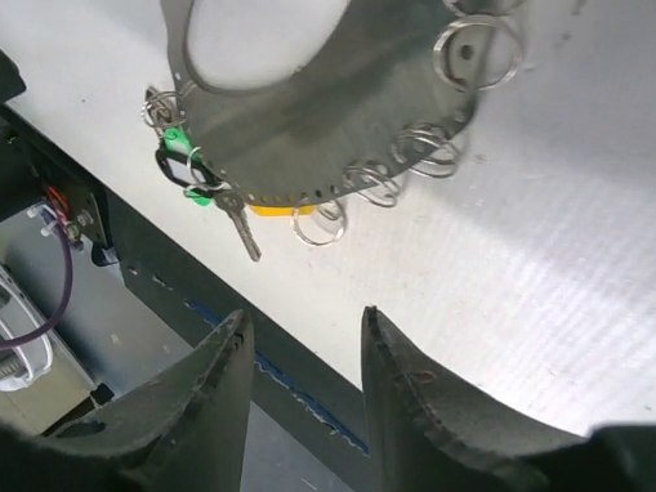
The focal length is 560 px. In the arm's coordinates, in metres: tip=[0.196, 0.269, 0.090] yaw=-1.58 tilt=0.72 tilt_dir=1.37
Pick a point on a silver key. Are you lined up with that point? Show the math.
Silver key: at (228, 201)
Spot straight below the gripper: (450, 190)
Offset right in the image ~ -0.118 m
Offset up in the image ~ -0.064 m
Image right, in the arm's axes = (cos(yaw), sin(yaw)) = (cos(-1.58), sin(-1.58)) = (-0.009, -1.000)
Image up, in the arm's axes = (-sin(yaw), cos(yaw)) = (1.000, -0.009)
Move = offset right * image right + offset up * image up = -0.118 * (-0.009, -1.000) + (-0.064) * (1.000, -0.009) = (-0.063, 0.119) m
Target = tip + move = (0.196, 0.269) + (-0.063, 0.119) = (0.133, 0.388) m
Length of the move = sqrt((-0.063)**2 + 0.119**2) = 0.135 m
Lined up (within 0.02 m)? 0.135 >= 0.02, so no
